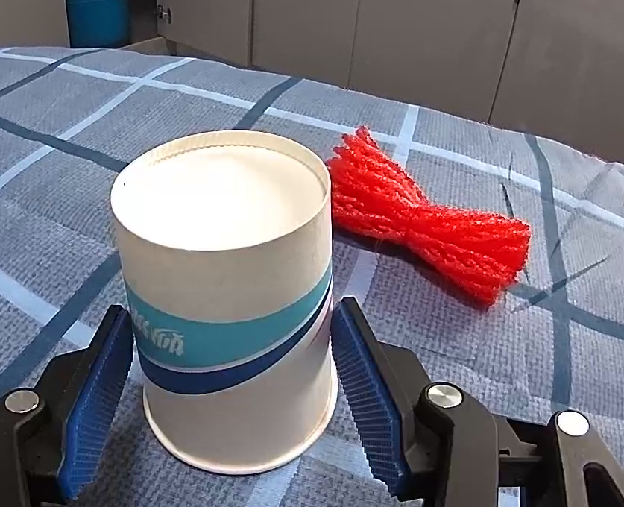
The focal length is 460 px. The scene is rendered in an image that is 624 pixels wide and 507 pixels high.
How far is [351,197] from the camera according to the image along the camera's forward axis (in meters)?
0.221

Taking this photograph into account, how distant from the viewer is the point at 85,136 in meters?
0.275

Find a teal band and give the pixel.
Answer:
(232, 340)

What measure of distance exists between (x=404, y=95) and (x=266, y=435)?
1210mm

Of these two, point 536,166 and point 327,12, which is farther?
point 327,12

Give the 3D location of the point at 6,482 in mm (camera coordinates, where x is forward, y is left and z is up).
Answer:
(51, 42, -36)

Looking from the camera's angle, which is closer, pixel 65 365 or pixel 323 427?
pixel 65 365

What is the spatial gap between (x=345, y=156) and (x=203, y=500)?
6.50 inches

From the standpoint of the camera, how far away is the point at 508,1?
2.938 ft

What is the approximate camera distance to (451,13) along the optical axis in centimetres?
99.8

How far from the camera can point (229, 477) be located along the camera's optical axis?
13.7 centimetres

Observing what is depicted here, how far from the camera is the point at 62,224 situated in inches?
8.32

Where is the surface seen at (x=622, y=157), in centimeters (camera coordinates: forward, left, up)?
(91.6, -76.6, 19.5)

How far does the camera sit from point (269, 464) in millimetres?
137

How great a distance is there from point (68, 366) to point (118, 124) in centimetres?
24.7

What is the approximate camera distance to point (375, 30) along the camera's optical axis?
114.8cm

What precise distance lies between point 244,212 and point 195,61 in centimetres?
34.1

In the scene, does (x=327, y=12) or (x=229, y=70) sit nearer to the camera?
(x=229, y=70)
